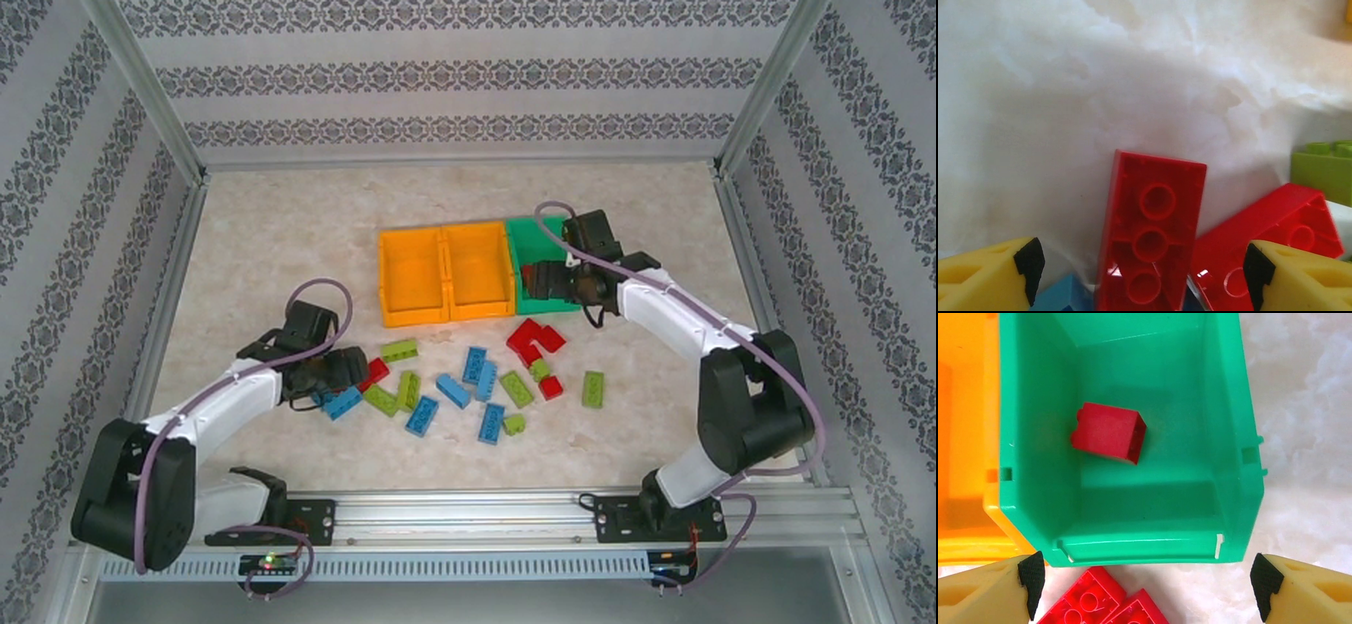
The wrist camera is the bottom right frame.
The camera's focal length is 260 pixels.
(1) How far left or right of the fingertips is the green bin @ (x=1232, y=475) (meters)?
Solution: Roughly 0.041 meters right.
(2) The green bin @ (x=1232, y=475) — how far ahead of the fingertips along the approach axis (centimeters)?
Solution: 3.8 centimeters more.
